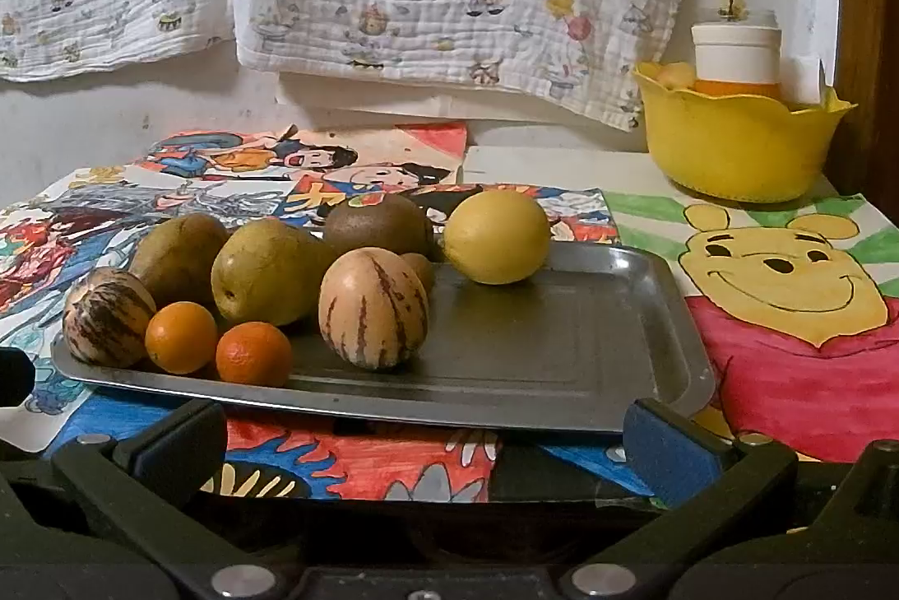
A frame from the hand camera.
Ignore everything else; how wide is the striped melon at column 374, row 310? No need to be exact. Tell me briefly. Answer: Around 2 inches, I'd say.
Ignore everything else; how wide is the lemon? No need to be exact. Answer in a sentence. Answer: I'd put it at 2 inches.
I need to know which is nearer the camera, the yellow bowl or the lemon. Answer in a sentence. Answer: The lemon is nearer.
